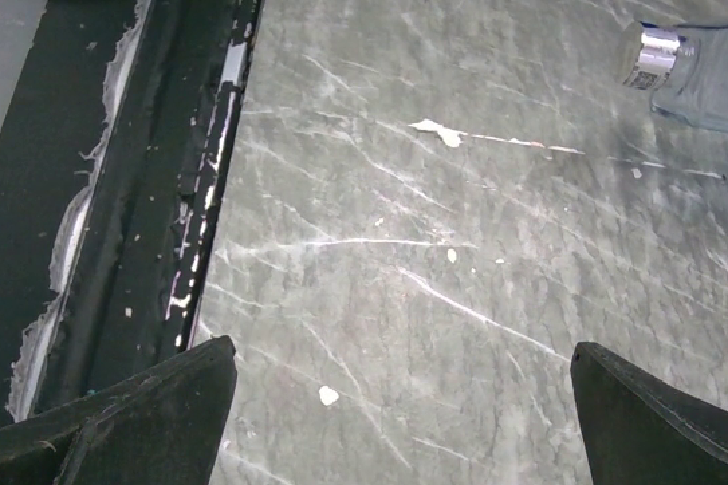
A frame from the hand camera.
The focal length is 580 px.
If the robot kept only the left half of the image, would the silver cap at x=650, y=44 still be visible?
no
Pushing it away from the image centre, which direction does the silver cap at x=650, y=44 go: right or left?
right
